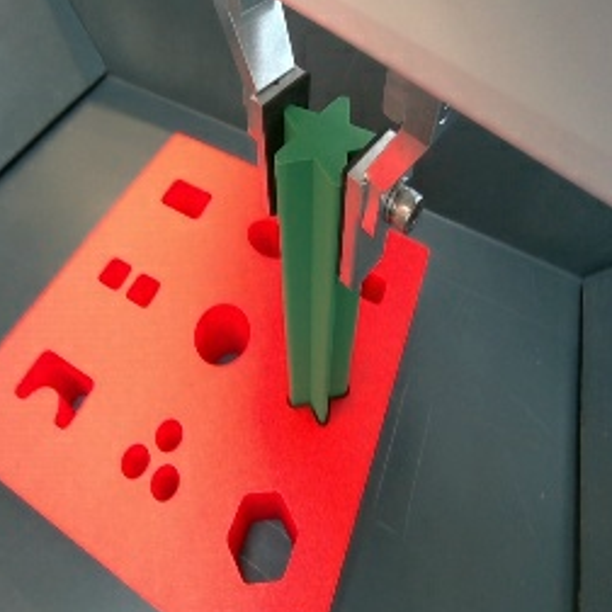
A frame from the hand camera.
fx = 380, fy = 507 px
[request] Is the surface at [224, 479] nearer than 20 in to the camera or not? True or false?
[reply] true
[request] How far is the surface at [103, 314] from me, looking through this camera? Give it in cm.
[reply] 24.4 cm
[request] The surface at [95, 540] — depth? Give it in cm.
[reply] 18.6 cm
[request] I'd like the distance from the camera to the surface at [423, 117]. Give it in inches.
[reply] 4.0 in
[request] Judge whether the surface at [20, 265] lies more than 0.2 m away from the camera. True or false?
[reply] true
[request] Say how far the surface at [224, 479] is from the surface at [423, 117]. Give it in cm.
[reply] 16.5 cm
